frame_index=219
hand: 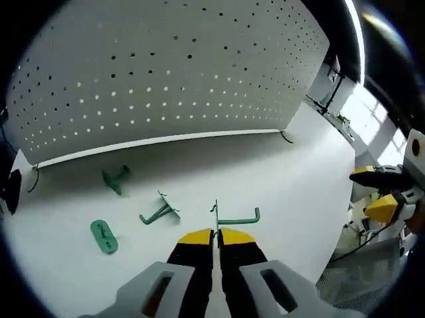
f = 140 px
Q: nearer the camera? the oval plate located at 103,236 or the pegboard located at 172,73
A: The oval plate.
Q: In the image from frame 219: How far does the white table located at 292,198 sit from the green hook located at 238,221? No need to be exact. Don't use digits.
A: Five inches.
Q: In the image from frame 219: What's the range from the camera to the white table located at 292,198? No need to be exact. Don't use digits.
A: Nine inches.
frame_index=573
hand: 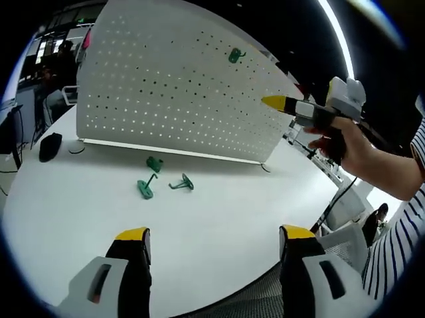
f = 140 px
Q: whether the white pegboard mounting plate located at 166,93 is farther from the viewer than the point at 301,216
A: Nope.
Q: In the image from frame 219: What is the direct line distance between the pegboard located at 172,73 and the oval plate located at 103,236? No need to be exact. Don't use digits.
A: Nine inches.
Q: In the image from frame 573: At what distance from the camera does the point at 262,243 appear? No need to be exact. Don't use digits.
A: Ten inches.
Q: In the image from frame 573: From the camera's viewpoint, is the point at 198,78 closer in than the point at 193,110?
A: Yep.
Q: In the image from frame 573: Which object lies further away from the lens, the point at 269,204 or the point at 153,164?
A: The point at 269,204.
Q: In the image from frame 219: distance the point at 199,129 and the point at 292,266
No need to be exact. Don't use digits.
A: Twelve inches.
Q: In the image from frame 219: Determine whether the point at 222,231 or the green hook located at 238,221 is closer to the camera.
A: The point at 222,231.
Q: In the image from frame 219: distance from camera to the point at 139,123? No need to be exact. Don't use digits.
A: Eight inches.
